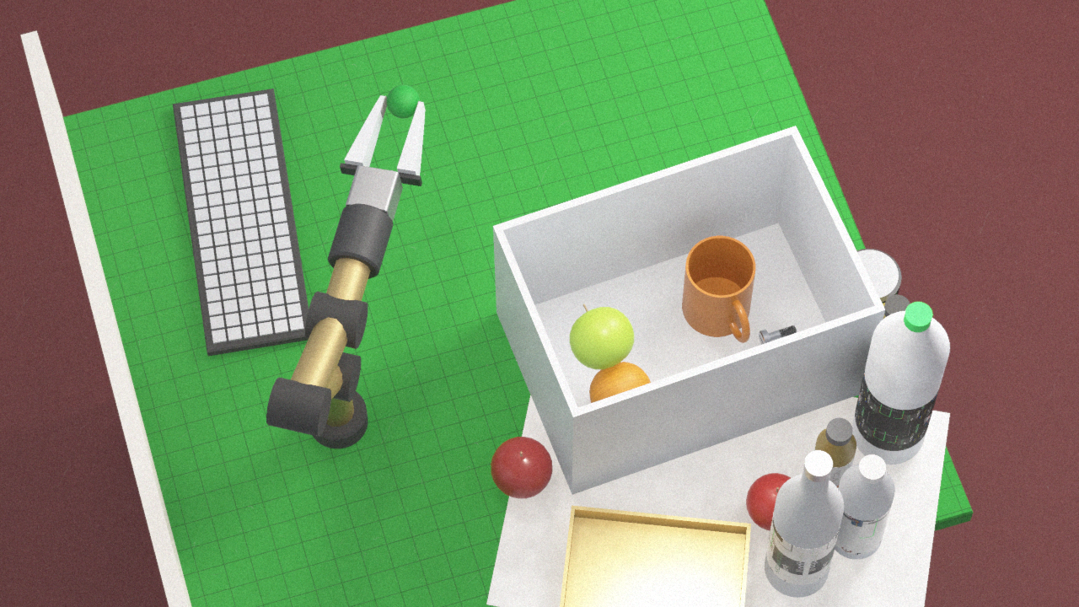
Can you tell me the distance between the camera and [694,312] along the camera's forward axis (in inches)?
131.86

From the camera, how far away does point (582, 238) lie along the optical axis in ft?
10.811

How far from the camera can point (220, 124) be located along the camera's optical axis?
350.7 centimetres

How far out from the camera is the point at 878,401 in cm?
317.5

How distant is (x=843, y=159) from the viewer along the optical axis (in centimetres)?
446.5

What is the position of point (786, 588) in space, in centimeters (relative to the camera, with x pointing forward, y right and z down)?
(321.3, 28.6, 33.0)

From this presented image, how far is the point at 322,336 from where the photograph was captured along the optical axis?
10.227 ft

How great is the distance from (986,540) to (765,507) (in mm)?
1034

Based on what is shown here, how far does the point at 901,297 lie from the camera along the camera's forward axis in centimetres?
324.5

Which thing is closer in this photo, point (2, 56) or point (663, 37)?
point (663, 37)

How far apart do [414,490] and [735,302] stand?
44.3 centimetres

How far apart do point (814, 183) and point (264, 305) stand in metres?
0.691

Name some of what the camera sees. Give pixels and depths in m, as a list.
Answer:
- bolt (775,334): 3.364 m
- bottle (804,529): 3.059 m

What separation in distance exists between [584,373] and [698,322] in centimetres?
15.1

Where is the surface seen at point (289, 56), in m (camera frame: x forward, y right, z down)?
(4.558, -0.411, -0.407)

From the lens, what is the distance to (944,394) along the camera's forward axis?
4.273 metres

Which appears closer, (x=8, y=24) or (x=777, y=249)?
(x=777, y=249)

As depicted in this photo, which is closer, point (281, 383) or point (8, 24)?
point (281, 383)
